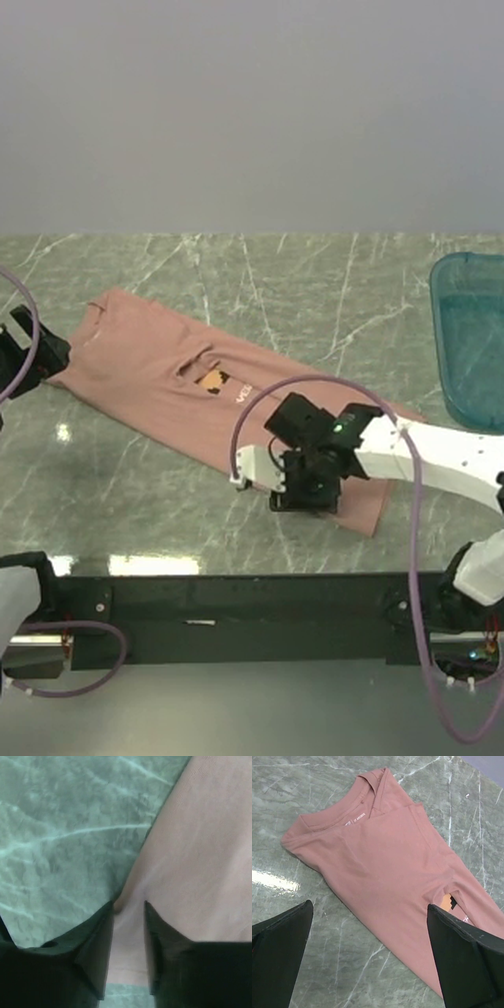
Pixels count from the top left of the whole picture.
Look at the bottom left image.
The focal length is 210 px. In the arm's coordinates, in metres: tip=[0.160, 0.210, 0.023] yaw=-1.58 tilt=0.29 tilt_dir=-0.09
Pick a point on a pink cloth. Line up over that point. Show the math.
Pink cloth: at (225, 850)
Going straight down, the gripper lands at: (128, 896)
Error right in the image ~ 0.068 m
Error up in the image ~ 0.037 m
Image right, in the arm's axes = (cos(yaw), sin(yaw)) = (cos(-1.58), sin(-1.58)) = (-0.009, -1.000)
Image up, in the arm's axes = (-sin(yaw), cos(yaw)) = (1.000, -0.009)
Move = error right * image right + error up * image up = 0.068 * (-0.009, -1.000) + 0.037 * (1.000, -0.009) = (0.036, -0.068) m
Target = tip + move = (0.160, 0.210) + (0.036, -0.068) = (0.196, 0.142) m
Length of the move = sqrt(0.036**2 + (-0.068)**2) = 0.077 m
Lined up before moving (within 0.02 m)? 0.077 >= 0.02, so no
